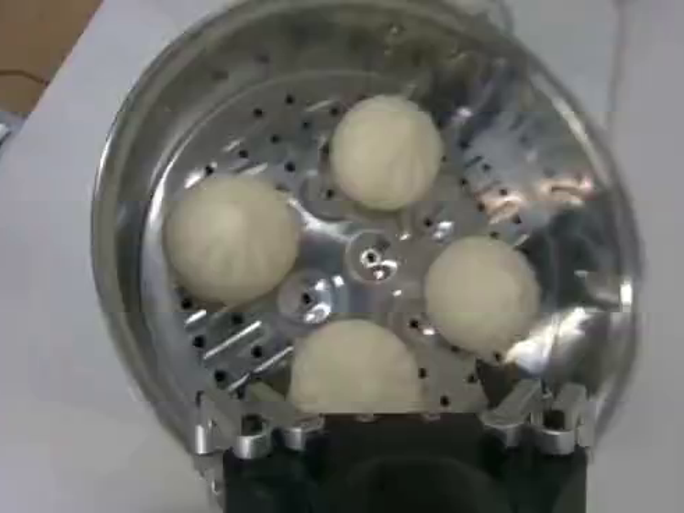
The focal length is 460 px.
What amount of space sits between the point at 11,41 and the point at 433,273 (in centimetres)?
142.6

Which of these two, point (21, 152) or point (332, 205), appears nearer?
point (332, 205)

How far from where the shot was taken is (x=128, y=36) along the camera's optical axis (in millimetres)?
484

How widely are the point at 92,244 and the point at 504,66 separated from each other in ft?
0.858

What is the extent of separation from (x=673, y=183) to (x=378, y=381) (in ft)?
1.780

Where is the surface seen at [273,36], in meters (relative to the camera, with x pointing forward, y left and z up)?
(0.280, 0.041, 0.134)

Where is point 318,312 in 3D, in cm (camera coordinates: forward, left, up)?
(28.8, 1.5, -3.6)

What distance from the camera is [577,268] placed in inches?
10.85

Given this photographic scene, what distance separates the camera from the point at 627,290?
24.9 cm

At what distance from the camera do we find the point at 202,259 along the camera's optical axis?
243 millimetres

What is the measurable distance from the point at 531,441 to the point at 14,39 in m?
1.551

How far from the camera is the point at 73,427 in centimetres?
36.9

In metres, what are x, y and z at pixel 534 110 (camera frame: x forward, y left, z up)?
(0.296, -0.128, 0.097)

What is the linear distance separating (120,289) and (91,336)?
0.219m

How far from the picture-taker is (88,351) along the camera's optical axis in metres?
0.388

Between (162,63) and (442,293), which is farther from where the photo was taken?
(442,293)

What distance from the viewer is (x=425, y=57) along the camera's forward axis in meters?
0.319

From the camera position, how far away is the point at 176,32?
49.5cm

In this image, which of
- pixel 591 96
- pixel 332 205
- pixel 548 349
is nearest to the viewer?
pixel 548 349

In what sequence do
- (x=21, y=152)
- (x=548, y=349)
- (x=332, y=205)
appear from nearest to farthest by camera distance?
(x=548, y=349), (x=332, y=205), (x=21, y=152)

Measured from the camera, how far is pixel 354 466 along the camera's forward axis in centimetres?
11.4

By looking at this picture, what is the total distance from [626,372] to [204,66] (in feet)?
0.943

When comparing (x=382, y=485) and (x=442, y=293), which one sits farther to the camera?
(x=442, y=293)
